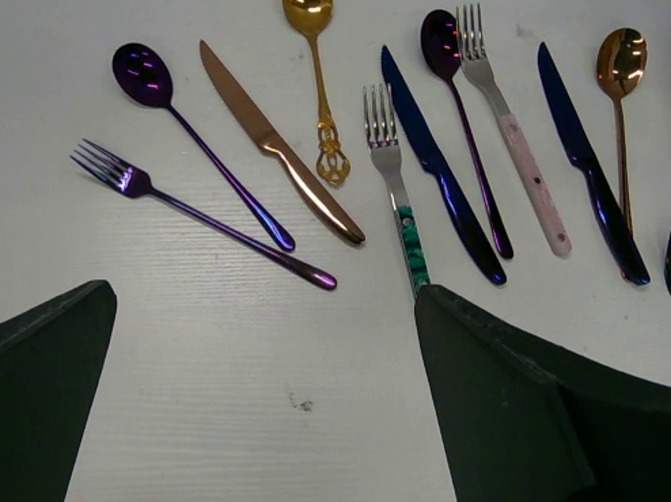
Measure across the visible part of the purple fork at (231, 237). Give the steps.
Physical size ≈ 21.6 cm
Opposite edges: (75, 150), (325, 290)
Size in the image = √((325 - 75)² + (290 - 150)²) = 287 px
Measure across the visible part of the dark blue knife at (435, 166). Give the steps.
Physical size ≈ 20.0 cm
Opposite edges: (380, 60), (497, 284)
Size in the image = √((497 - 380)² + (284 - 60)²) = 253 px
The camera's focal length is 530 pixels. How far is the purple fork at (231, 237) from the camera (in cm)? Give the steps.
Distance from the camera = focal length · physical size / size in the image = 530 · 21.6 / 287 = 39.9 cm
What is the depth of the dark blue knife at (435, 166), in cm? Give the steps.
Distance from the camera = focal length · physical size / size in the image = 530 · 20.0 / 253 = 41.9 cm
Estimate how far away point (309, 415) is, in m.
0.348
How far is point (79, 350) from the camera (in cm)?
12.6
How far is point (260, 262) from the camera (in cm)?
38.0
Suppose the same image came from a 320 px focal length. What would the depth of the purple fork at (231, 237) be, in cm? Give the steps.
Distance from the camera = focal length · physical size / size in the image = 320 · 21.6 / 287 = 24.1 cm
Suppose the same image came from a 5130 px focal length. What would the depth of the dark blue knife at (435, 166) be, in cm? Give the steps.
Distance from the camera = focal length · physical size / size in the image = 5130 · 20.0 / 253 = 405.5 cm
